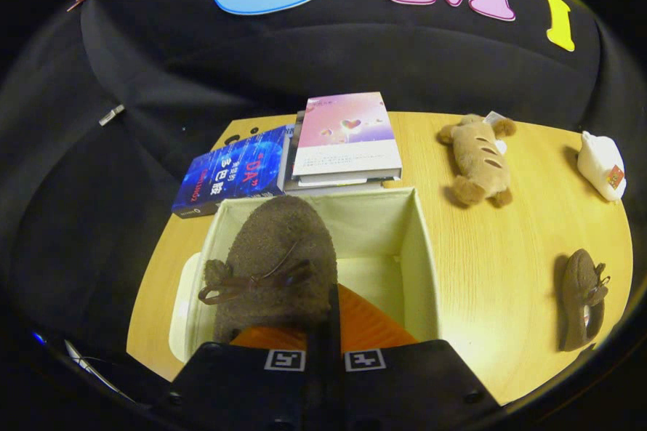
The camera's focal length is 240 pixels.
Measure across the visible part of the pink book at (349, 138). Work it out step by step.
Actual size ≈ 15.4 cm
Edges: (298, 143), (393, 134)
Size in pixels = √((393 − 298)² + (143 − 134)²) = 95 px
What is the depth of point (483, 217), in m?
0.337
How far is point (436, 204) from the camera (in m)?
0.372
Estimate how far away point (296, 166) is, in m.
0.347
